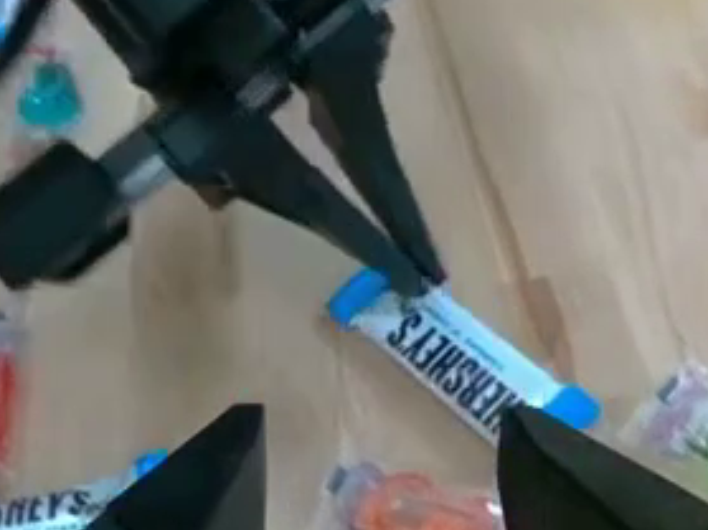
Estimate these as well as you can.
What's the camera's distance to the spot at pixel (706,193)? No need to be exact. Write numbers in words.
Twelve inches.
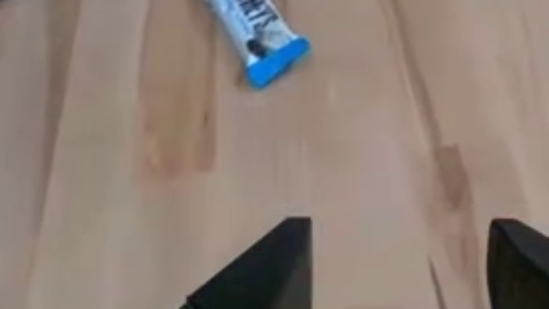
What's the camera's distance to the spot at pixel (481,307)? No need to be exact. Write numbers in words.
Nine inches.
